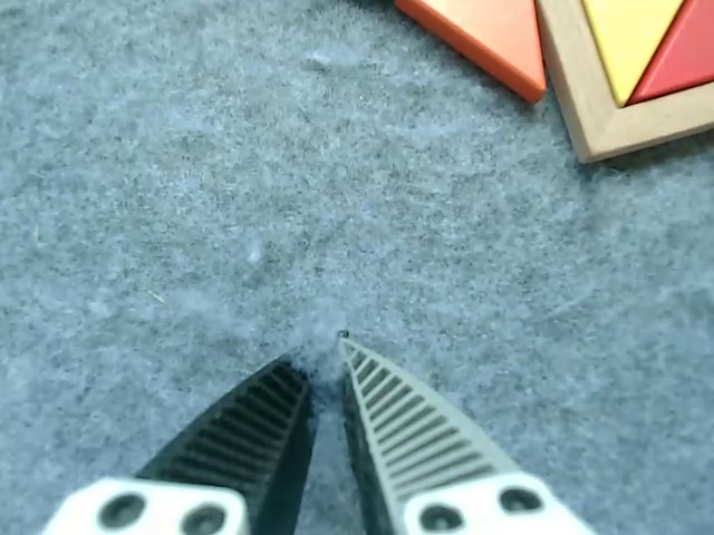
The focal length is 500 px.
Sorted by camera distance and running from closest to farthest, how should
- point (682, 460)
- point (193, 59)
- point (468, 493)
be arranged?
point (468, 493), point (682, 460), point (193, 59)

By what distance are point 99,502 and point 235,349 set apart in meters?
0.063

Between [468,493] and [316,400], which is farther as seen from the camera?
[316,400]

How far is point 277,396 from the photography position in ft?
0.357

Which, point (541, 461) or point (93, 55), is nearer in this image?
point (541, 461)

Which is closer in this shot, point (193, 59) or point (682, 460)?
point (682, 460)

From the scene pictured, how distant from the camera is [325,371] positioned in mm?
131

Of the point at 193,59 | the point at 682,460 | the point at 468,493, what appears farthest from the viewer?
the point at 193,59

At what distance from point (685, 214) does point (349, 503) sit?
111 mm

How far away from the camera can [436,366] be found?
0.129 metres

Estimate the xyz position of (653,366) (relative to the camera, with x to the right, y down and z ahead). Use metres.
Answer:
(0.073, 0.024, 0.125)

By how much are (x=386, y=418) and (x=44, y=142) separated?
12.6cm

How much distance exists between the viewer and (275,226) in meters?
0.136

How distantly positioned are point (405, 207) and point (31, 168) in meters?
0.107

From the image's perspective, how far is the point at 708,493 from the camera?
12.1 cm

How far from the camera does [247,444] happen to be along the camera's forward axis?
0.093m

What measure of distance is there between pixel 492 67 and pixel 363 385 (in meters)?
0.088

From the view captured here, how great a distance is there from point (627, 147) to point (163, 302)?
0.126 meters

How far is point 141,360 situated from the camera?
0.136m

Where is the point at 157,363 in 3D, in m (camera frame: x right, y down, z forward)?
(-0.053, 0.026, 0.136)

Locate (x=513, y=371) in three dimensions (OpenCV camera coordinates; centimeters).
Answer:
(4.0, 2.6, 12.7)

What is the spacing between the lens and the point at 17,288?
14.2 cm

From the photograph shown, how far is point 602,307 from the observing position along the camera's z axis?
0.127 metres
